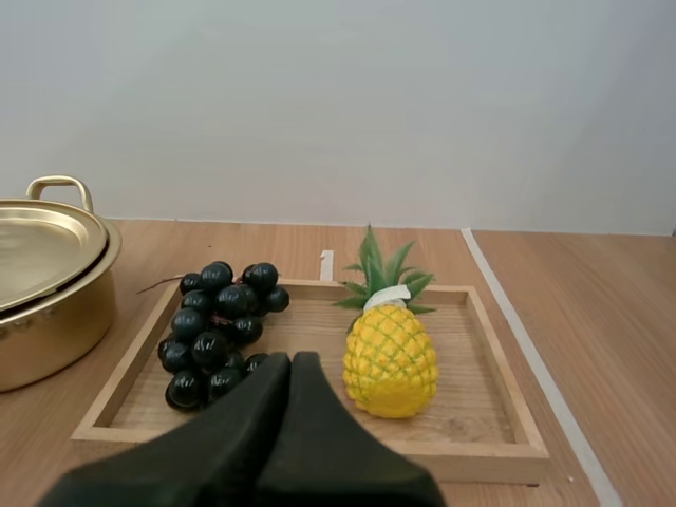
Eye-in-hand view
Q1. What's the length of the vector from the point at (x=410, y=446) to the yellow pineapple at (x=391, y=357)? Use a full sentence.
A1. The segment joining the point at (x=410, y=446) and the yellow pineapple at (x=391, y=357) has a length of 4.9 cm.

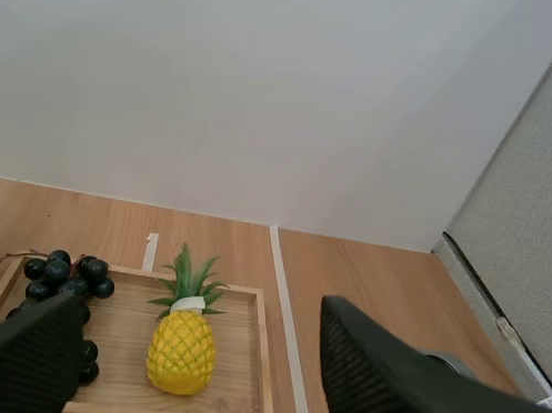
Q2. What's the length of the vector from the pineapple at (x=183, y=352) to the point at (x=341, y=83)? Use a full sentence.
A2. The segment joining the pineapple at (x=183, y=352) and the point at (x=341, y=83) has a length of 35.3 cm.

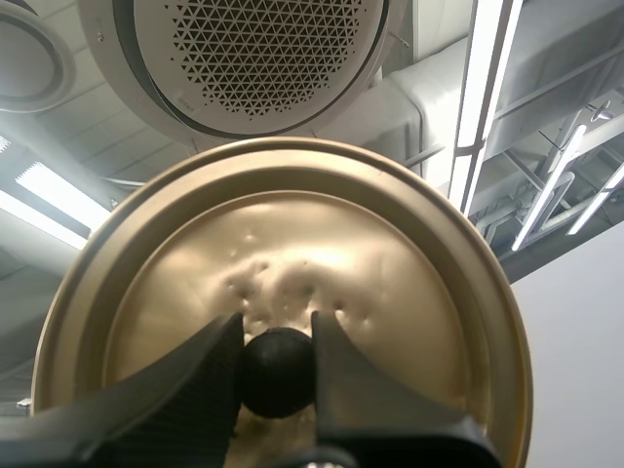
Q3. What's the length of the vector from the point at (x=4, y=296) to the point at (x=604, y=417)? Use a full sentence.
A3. The segment joining the point at (x=4, y=296) and the point at (x=604, y=417) has a length of 298.4 cm.

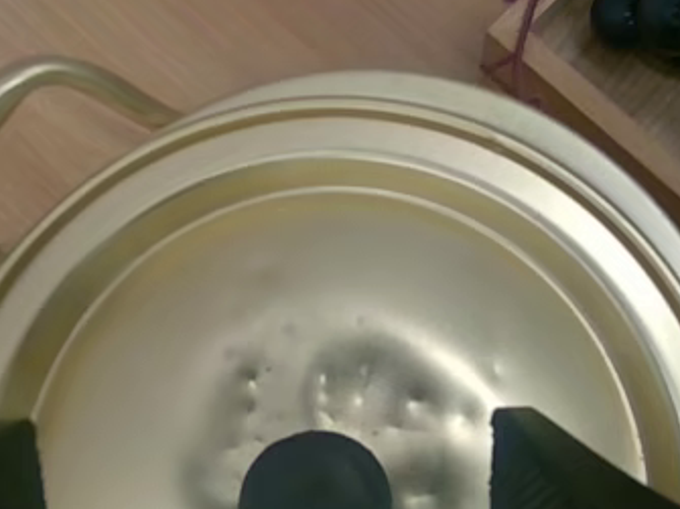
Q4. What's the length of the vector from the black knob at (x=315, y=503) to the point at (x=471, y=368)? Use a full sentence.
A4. The segment joining the black knob at (x=315, y=503) and the point at (x=471, y=368) has a length of 4.8 cm.

